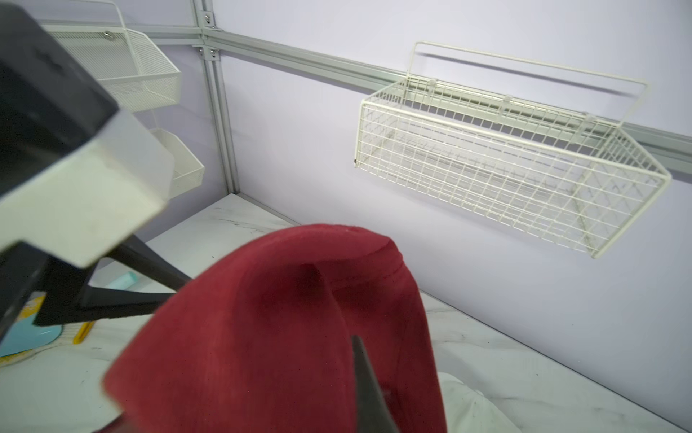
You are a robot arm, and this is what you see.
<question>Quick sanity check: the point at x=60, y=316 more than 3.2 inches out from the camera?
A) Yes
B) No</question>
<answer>A)</answer>
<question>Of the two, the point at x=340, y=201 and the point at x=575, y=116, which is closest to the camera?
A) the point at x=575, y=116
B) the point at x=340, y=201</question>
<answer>A)</answer>
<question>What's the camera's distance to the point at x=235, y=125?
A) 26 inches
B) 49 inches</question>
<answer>A)</answer>
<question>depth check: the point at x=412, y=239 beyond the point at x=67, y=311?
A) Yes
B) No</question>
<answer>A)</answer>
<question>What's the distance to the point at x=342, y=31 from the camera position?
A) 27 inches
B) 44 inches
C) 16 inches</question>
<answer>C)</answer>
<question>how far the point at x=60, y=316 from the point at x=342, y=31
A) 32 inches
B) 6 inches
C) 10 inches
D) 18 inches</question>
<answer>D)</answer>
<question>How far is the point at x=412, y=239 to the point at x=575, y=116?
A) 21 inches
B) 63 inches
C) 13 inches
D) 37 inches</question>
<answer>C)</answer>
